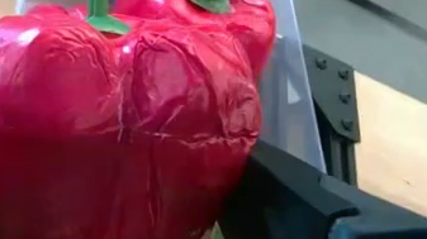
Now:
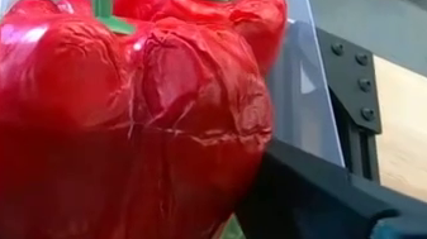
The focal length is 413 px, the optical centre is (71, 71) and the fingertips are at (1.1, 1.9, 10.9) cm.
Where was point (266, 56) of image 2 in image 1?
[257, 64]
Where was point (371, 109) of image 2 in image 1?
[351, 120]
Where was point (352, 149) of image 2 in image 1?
[333, 156]
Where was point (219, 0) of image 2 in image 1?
[217, 13]
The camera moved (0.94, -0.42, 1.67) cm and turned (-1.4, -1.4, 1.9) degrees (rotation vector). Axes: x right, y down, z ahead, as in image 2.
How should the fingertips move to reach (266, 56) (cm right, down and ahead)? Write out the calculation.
In image 1: (257, 64)
Lens distortion: small
Without the rotation = (257, 64) rotated by (1.4, 1.4, -1.9) degrees = (269, 47)
Parallax in y = 47 - 56 = -9 px, too small to triangulate
Estimated depth ≈ 17.1 cm
Right of the camera = (x - centre x) * depth / focal length = (266 - 71) * 17.1 / 413 = 8.1 cm
Down from the camera = (y - centre y) * depth / focal length = (56 - 71) * 17.1 / 413 = -0.6 cm
From the fingertips = (right, down, depth) - fingertips = (8.1, -0.6, 17.1) - (1.1, 1.9, 10.9) = (7.0, -2.5, 6.2) cm
Between the fingers? no
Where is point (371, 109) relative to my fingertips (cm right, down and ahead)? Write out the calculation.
In image 1: (351, 120)
Lens distortion: small
Without the rotation = (351, 120) rotated by (1.4, 1.4, -1.9) degrees = (367, 101)
Parallax in y = 101 - 109 = -8 px, too small to triangulate
Estimated depth ≈ 25.4 cm
Right of the camera ≈ 18.7 cm
Down from the camera ≈ 2.4 cm
From the fingertips = (right, down, depth) - fingertips = (18.7, 2.4, 25.4) - (1.1, 1.9, 10.9) = (17.6, 0.5, 14.5) cm
Between the fingers? no
